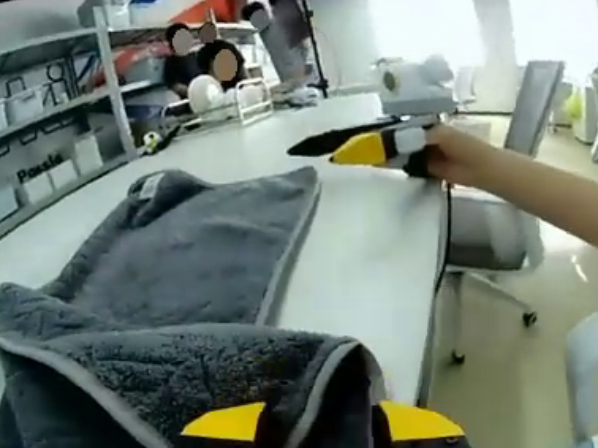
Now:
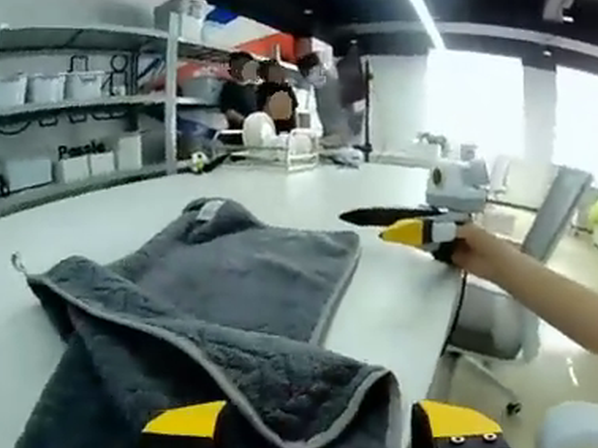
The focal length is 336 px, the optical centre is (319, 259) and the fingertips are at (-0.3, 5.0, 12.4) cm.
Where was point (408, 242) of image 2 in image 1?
[370, 162]
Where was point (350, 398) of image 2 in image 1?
[309, 392]
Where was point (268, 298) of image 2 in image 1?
[214, 268]
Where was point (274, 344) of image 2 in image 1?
[194, 339]
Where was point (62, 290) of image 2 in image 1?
out of view
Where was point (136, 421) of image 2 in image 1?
out of view
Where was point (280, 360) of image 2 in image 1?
[195, 364]
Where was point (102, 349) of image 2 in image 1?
[15, 390]
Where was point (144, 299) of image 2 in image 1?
[60, 315]
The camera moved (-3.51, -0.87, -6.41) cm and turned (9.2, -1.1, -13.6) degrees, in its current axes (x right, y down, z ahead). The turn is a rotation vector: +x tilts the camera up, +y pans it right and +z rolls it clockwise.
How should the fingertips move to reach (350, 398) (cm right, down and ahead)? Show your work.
Same point in image 1: (309, 392)
Lens distortion: small
Corrected for the turn = (309, 392) rotated by (-9.2, 1.1, 13.6) degrees = (275, 452)
Shift in x = 275 − 350 = -75 px
Pixels from centre = 275 − 319 = -44 px
Depth = (focal length × move right − pixels from centre × move ahead) ÷ shift = (336 × (-3.51) − (-44) × (-6.41)) ÷ (-75) = (-1179.36 − 282.04) ÷ (-75) = -1461.4 ÷ (-75) = 19.5 cm
Right of the camera ≈ 1.9 cm
Down from the camera ≈ 8.6 cm
From the fingertips = (right, down, depth) − fingertips = (1.9, 8.6, 19.5) − (-0.3, 5.0, 12.4) = (2.2, 3.6, 7.1) cm
Would the fingertips close on that exact spot? no
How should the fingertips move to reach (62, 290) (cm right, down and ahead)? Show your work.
Same point in image 1: out of view, so can't triangulate
Depth by eye ≈ 21.0 cm
Right of the camera ≈ -20.5 cm
Down from the camera ≈ 2.5 cm
From the fingertips = (right, down, depth) − fingertips = (-20.5, 2.5, 21.0) − (-0.3, 5.0, 12.4) = (-20.2, -2.5, 8.6) cm
Would the fingertips close on that exact spot? no
